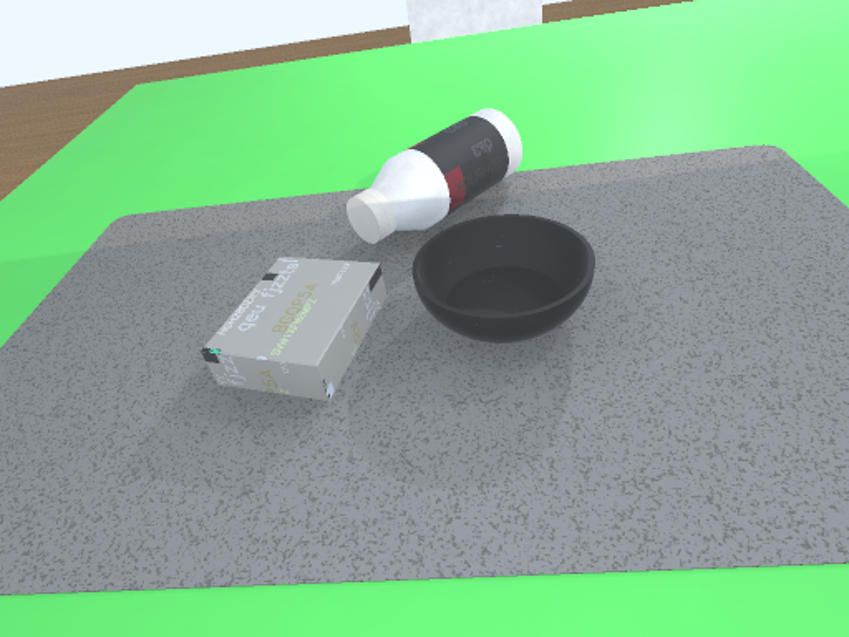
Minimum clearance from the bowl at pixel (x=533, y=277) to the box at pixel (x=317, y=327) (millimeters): 22
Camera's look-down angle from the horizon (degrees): 39
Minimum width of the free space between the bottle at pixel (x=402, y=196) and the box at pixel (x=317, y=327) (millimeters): 33
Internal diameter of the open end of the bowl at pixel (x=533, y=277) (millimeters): 83
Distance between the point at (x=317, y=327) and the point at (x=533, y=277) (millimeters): 118
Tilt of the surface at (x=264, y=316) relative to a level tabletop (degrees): 0
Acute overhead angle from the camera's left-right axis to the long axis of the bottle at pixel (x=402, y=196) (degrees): 46
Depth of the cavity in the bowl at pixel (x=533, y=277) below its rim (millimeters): 25
